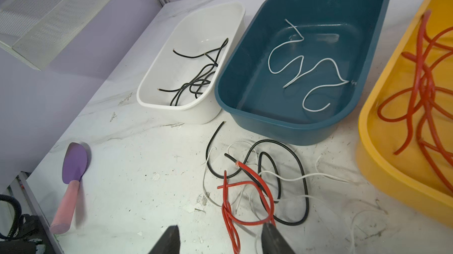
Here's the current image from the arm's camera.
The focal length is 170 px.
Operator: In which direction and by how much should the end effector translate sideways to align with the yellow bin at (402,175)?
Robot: For the yellow bin at (402,175): 133 mm right.
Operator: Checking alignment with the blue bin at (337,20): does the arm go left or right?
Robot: That's right.
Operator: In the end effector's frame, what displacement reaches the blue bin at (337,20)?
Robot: The hand-frame displacement from the fingertips to the blue bin at (337,20) is 197 mm right, 123 mm up and 260 mm forward.
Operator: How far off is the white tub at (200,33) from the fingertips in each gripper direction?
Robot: To get to the white tub: 37 mm left, 112 mm up and 397 mm forward.
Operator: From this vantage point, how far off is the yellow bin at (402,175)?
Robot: 120 mm.
